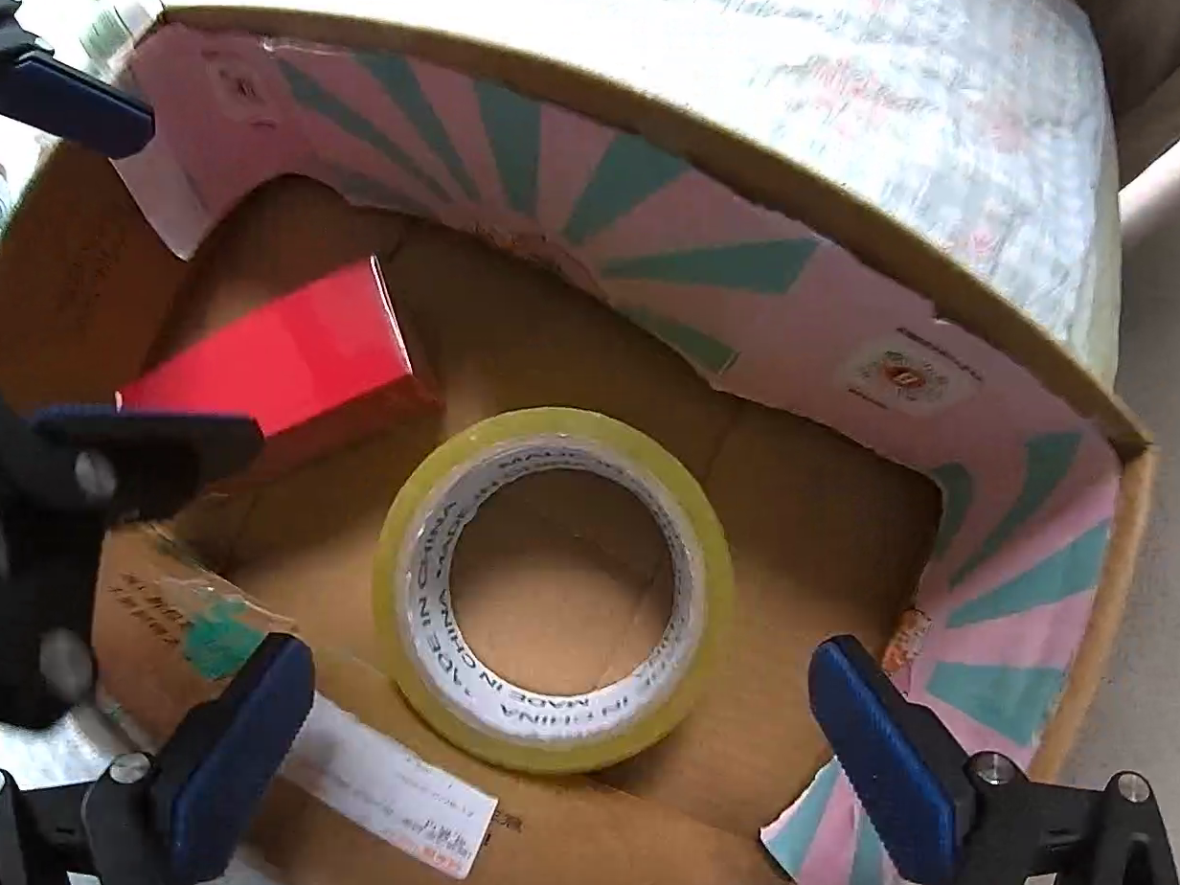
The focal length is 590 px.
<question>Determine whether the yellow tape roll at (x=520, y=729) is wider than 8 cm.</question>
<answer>Yes.</answer>
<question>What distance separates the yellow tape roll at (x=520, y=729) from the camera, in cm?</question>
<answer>15 cm.</answer>
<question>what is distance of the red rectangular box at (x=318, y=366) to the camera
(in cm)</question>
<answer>16 cm.</answer>
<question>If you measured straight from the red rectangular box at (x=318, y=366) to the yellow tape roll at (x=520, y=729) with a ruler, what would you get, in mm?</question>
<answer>120 mm.</answer>
